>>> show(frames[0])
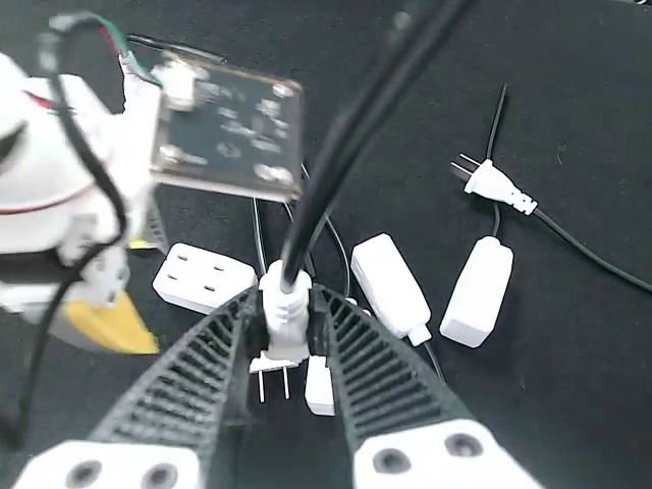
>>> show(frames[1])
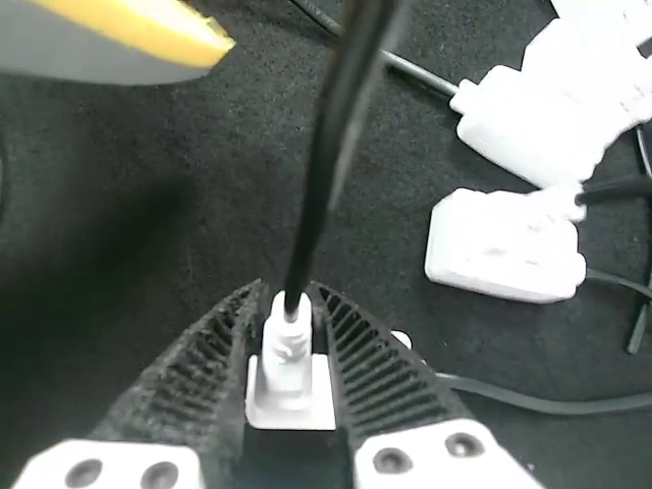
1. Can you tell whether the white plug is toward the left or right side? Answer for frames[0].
right
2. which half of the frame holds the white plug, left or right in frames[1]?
right
